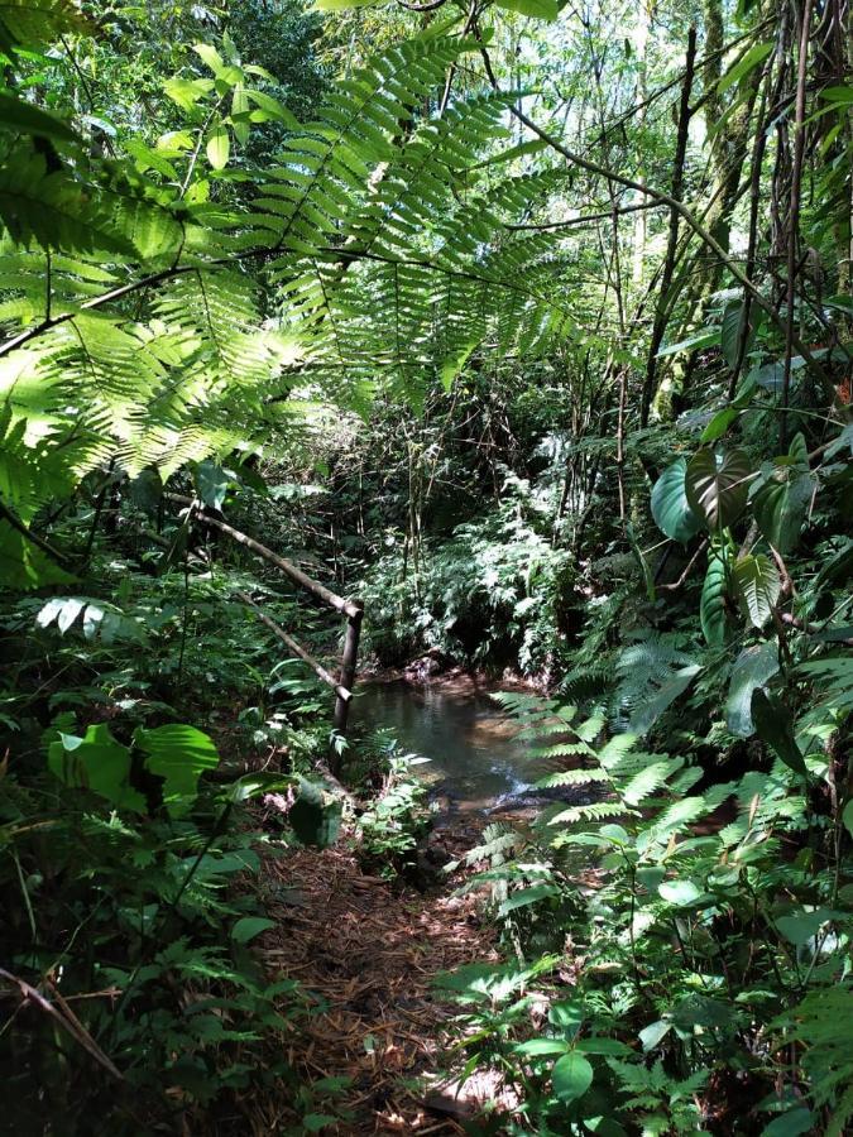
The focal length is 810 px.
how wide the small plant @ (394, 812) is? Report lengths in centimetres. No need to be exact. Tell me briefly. The breadth of the small plant @ (394, 812) is about 37 centimetres.
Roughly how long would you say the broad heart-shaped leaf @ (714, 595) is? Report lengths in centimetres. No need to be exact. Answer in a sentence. At full length, the broad heart-shaped leaf @ (714, 595) measures close to 33 centimetres.
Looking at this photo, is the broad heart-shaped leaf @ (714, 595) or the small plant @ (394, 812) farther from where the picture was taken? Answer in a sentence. Of the broad heart-shaped leaf @ (714, 595) and the small plant @ (394, 812), the one sitting further away is the small plant.
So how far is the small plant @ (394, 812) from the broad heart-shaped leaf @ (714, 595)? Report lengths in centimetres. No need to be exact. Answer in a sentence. As the crow flies, the small plant @ (394, 812) to the broad heart-shaped leaf @ (714, 595) is 268 centimetres.
